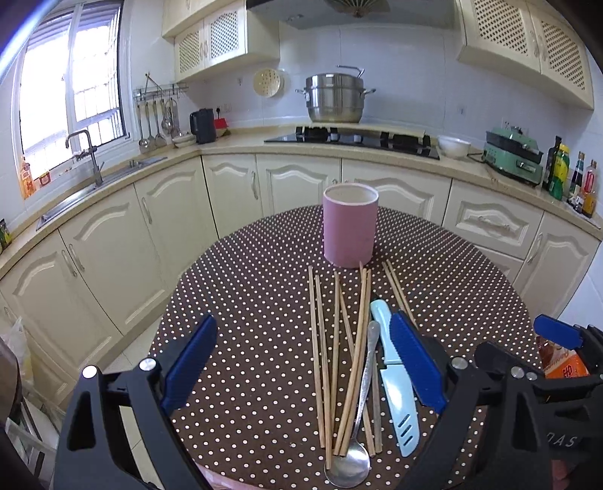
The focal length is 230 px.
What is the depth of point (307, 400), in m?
0.194
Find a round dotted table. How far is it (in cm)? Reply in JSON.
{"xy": [241, 302], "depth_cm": 31.0}
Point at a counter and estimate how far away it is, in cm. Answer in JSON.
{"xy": [226, 151], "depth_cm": 103.9}
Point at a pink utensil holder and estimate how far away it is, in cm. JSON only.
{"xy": [351, 226], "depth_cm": 31.8}
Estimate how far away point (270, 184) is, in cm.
103.8
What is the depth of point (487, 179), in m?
0.562
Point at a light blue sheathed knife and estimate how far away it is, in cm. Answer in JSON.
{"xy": [396, 385], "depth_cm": 19.1}
